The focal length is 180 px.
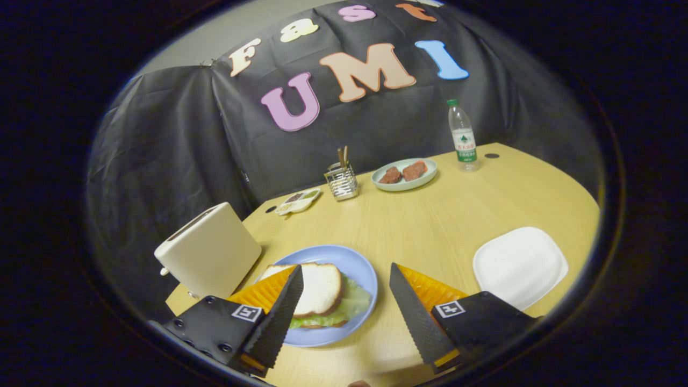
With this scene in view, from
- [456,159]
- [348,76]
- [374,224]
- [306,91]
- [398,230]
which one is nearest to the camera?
[398,230]

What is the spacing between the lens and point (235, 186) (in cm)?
82.3

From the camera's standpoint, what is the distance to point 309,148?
0.842 m

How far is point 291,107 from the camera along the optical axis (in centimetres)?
74.6

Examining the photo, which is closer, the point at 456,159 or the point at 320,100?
the point at 456,159

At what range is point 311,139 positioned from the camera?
32.21 inches

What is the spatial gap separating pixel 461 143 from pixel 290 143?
30.63 inches

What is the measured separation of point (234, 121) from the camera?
787 mm

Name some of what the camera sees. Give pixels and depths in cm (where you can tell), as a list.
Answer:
- white tray (518, 266)
- desk (429, 225): 30.2 cm
- leafy greens (355, 303): 17.6 cm
- wire holder (342, 181)
- small dish (298, 202): 61.4 cm
- pale green plate (404, 175): 51.6 cm

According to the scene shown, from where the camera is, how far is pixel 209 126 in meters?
0.677

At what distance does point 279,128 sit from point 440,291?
973mm

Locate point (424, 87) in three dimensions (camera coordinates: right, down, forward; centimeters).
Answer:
(34.6, -58.6, 58.5)

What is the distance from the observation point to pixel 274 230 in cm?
49.7

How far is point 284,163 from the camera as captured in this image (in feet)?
2.947

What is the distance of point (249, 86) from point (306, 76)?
37.6cm

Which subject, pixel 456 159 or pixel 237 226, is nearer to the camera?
pixel 237 226

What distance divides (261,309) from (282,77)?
104.5cm

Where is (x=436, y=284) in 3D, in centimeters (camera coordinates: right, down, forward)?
(6.0, 6.6, 9.8)
